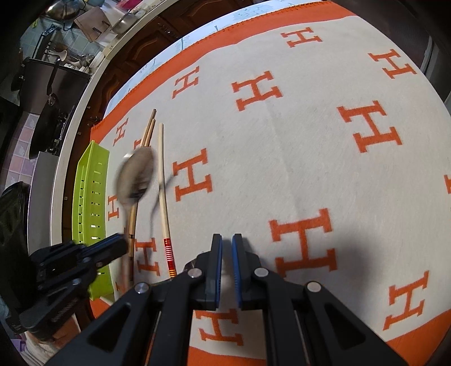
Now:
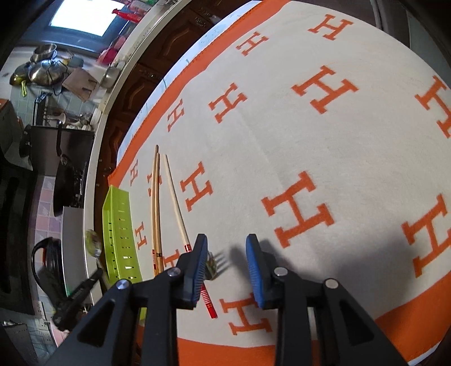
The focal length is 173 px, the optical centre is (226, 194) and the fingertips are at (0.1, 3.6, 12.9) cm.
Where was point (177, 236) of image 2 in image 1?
[155, 223]
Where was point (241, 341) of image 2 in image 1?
[210, 347]
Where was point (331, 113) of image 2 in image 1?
[371, 156]
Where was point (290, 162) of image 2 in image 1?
[312, 192]
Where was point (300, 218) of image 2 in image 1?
[306, 255]
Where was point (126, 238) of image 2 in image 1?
[97, 204]
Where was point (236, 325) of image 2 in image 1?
[207, 332]
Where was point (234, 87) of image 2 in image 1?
[269, 77]
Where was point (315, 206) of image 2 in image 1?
[325, 248]
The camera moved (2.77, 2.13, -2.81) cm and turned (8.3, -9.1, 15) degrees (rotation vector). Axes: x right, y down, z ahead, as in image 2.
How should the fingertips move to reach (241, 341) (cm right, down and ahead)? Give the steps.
Same point in image 1: (210, 347)
Lens distortion: too large to triangulate
Estimated depth ≈ 12.6 cm
Right of the camera ≈ 1.5 cm
Down from the camera ≈ 14.7 cm
Offset = (right, down, depth) - fingertips = (1.5, 14.7, 12.6) - (0.1, 3.6, 12.9) = (1.4, 11.1, -0.3) cm
Between the fingers? no
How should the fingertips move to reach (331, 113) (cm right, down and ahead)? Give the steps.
Same point in image 1: (371, 156)
Lens distortion: too large to triangulate
Estimated depth ≈ 10.9 cm
Right of the camera ≈ 8.5 cm
Down from the camera ≈ -6.6 cm
Offset = (right, down, depth) - fingertips = (8.5, -6.6, 10.9) - (0.1, 3.6, 12.9) = (8.4, -10.2, -2.0) cm
Between the fingers? no
